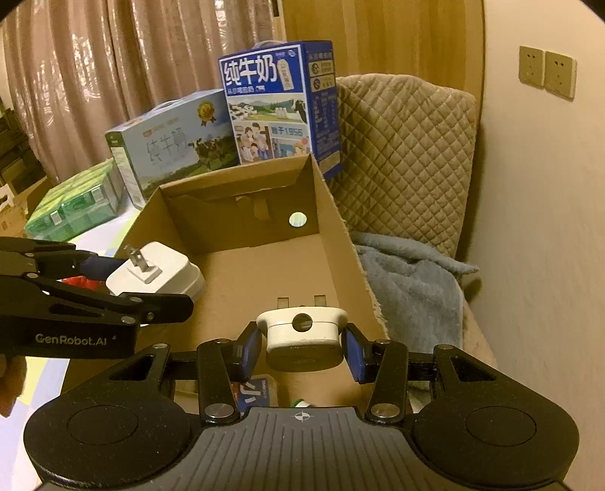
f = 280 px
- What is the true 3D distance from the round white plug adapter at pixel column 301, row 332 to the surface at column 114, row 253, in m?
- 0.510 m
- What's the camera's distance to the round white plug adapter at pixel column 301, row 332, in m?
- 0.117 m
- Looking at this photo, is the surface at column 312, row 159 or the surface at column 114, row 253 farther from where the picture was taken?
- the surface at column 114, row 253
- between the surface at column 183, row 302 and the surface at column 231, row 42 which is further from camera
- the surface at column 231, row 42
- Find the distance between the surface at column 296, row 318 and the camera. (in m)
- 0.122 m
- Let me know the depth of the surface at column 499, row 279. (in m)
- 0.648 m
- Let me know the depth of the surface at column 489, row 362. (in m)
- 0.538 m
- How far apart, point to point, are the surface at column 183, row 302 and the surface at column 296, row 318, in m?
- 0.085 m
